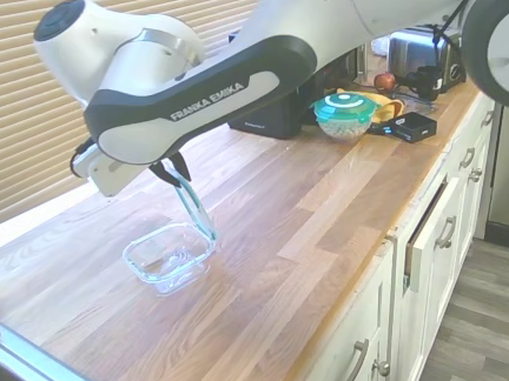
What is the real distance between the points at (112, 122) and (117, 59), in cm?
8.8
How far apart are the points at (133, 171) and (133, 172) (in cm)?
0.2
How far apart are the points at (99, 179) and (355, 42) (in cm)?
41.3
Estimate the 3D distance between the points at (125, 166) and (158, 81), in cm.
22.7
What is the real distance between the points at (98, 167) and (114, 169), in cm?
2.7
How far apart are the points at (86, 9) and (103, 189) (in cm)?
26.1
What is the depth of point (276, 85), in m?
0.420
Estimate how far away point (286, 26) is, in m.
0.395
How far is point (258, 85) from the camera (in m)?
0.420
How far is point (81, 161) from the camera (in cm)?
62.2
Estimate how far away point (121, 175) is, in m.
0.666
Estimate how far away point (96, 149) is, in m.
0.627
